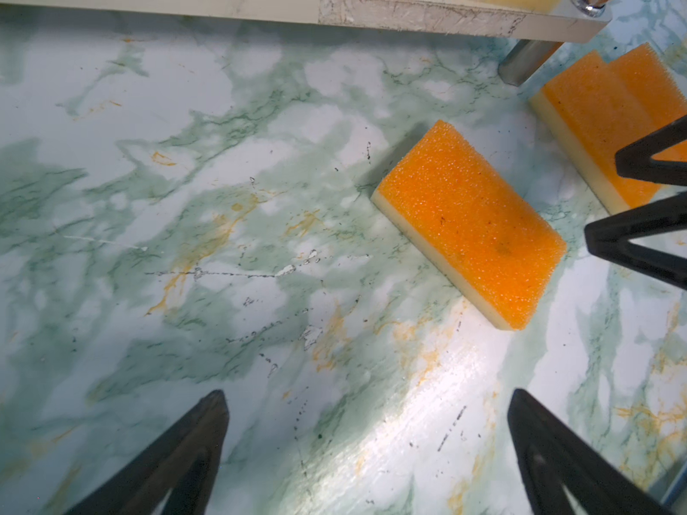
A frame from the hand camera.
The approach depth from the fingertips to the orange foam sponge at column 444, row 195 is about 10.6 cm.
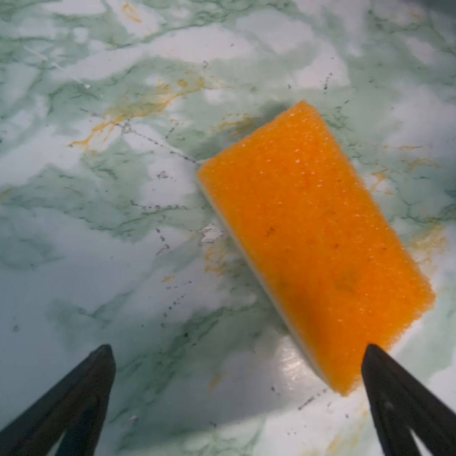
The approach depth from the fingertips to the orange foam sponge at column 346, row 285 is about 3.0 cm.
